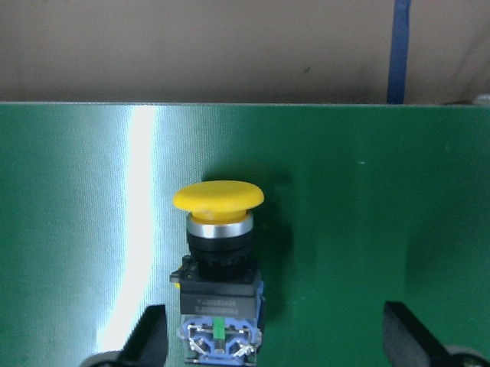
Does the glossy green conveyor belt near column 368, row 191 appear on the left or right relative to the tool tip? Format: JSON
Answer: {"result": "right"}
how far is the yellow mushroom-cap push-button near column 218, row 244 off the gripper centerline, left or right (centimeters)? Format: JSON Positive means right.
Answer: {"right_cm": -2.3}
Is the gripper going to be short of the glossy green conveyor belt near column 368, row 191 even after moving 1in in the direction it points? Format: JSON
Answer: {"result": false}
